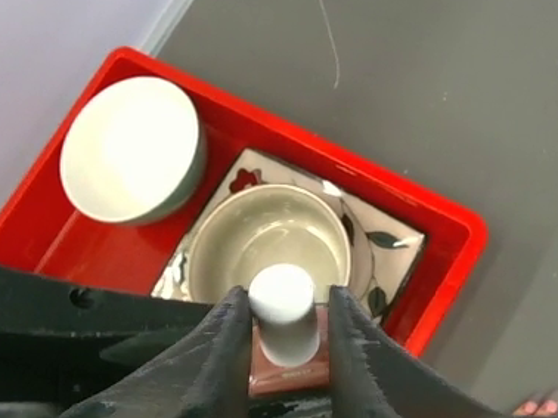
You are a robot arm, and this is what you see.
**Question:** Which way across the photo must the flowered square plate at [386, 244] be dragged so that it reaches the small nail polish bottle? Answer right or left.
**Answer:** Left

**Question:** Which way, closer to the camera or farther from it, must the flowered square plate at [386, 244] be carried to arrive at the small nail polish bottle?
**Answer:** Closer

